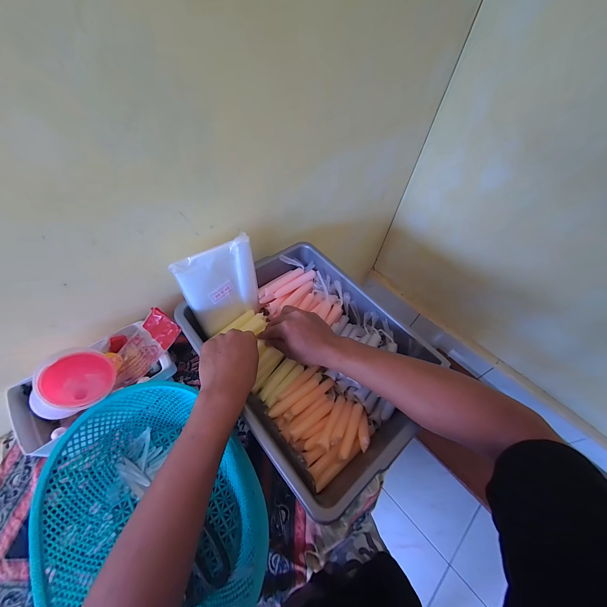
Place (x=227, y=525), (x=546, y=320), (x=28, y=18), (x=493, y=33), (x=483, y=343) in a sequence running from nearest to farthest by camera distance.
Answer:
(x=28, y=18) → (x=227, y=525) → (x=493, y=33) → (x=546, y=320) → (x=483, y=343)

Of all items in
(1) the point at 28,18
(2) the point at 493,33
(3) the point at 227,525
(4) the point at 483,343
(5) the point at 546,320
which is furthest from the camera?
(4) the point at 483,343

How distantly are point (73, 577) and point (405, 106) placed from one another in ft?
3.194

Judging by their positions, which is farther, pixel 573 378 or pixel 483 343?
pixel 483 343

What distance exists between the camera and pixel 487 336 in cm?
91.1

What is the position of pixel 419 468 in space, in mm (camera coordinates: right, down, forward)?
(429, 611, 966)

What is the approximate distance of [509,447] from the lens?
0.299 m

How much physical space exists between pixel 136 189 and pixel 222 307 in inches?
8.86

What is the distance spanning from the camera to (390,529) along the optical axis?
2.932 feet

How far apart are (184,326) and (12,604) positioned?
1.247ft

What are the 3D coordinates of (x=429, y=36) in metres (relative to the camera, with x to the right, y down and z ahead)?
(0.256, -0.540, 0.527)

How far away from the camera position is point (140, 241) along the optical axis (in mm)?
372

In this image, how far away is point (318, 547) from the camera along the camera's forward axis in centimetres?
36.6

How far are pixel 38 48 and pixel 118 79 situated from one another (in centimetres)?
5.6

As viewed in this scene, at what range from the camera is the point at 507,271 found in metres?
0.713

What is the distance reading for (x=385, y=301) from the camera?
1.080 meters

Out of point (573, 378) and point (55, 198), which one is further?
point (573, 378)

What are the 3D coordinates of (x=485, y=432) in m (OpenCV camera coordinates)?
(0.215, 0.153, 0.307)

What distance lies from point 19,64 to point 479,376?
122.2 cm

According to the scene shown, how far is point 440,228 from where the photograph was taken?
0.889m

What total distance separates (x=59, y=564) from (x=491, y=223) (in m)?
1.021

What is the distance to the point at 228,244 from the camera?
16.22 inches

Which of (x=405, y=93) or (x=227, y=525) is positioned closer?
(x=227, y=525)
